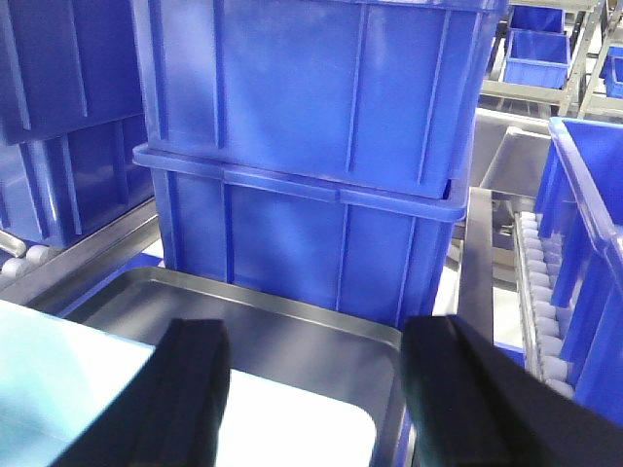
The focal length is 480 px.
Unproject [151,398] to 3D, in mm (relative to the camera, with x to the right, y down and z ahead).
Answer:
(-28, 32, 85)

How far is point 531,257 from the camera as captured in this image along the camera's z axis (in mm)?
693

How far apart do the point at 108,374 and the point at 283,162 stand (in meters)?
0.251

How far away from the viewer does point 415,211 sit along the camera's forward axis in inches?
16.95

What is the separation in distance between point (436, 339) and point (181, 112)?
0.419 meters

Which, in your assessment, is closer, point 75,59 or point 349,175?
point 349,175

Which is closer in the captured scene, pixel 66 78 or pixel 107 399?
pixel 107 399

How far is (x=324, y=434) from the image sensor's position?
0.818 feet

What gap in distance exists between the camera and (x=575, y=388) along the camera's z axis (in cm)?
42.0

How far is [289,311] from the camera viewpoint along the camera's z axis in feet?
1.716

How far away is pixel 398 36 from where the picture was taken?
38.1 cm

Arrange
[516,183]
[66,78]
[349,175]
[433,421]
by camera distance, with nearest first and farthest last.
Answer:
[433,421] → [349,175] → [66,78] → [516,183]

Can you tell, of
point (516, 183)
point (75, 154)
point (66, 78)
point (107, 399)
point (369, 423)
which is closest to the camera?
point (369, 423)

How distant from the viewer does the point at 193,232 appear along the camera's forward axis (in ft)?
1.745

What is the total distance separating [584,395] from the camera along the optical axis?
1.350 feet

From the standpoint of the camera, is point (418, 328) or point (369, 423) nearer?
point (418, 328)

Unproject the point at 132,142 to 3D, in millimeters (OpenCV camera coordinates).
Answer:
(-246, -103, 663)

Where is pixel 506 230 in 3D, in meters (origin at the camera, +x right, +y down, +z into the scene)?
(0.338, 0.022, 0.841)

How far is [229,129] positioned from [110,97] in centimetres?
18.2

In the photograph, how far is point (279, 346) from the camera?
48.1 centimetres

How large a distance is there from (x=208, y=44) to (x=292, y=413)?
323mm

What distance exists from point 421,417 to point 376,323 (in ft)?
1.350

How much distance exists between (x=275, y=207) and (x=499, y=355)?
0.397 m
